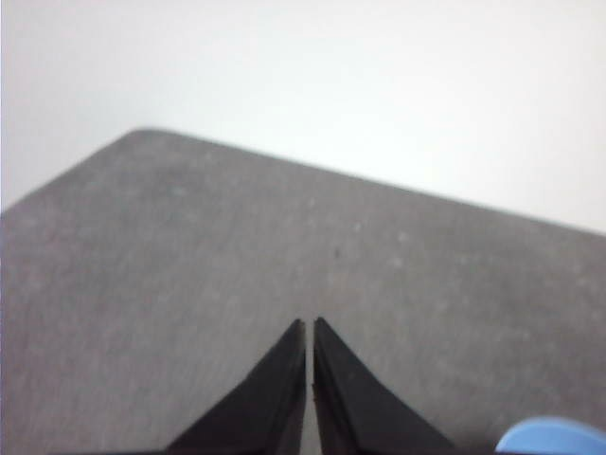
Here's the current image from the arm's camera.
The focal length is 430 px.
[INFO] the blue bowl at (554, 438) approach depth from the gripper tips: 11 centimeters
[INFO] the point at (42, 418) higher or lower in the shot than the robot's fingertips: lower
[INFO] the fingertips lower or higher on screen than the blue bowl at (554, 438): higher
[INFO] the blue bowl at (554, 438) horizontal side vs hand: right
